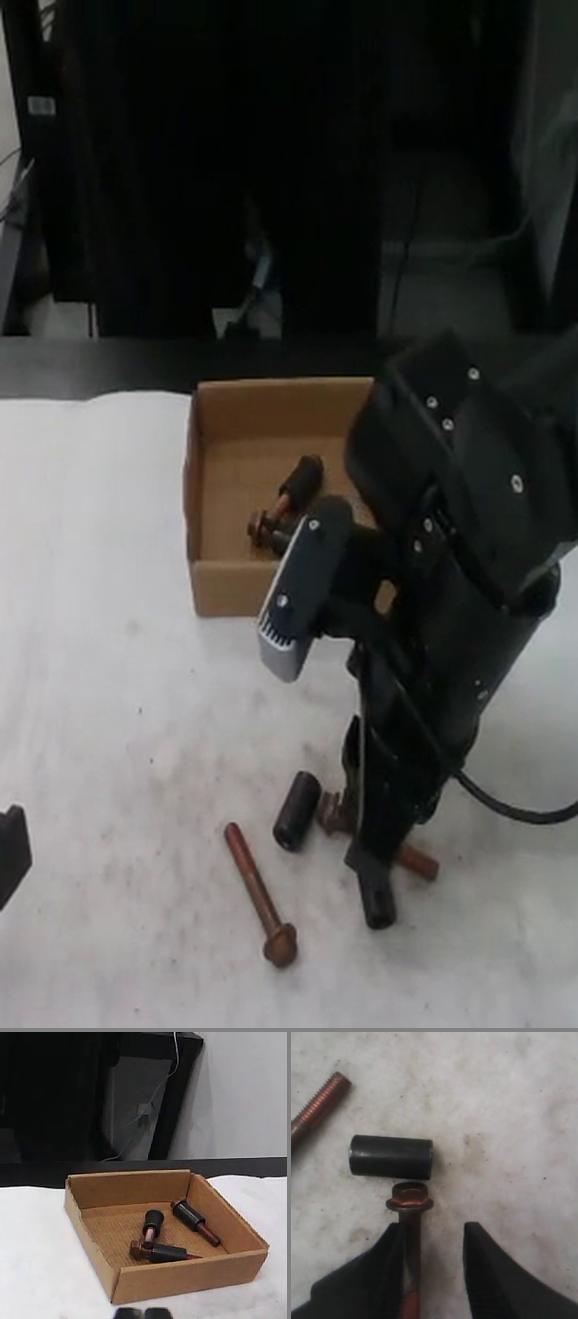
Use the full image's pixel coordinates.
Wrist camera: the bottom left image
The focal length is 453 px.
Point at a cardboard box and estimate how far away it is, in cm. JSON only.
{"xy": [188, 1275], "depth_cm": 39.5}
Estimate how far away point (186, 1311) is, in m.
0.393
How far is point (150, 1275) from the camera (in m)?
0.375
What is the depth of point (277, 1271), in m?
0.468
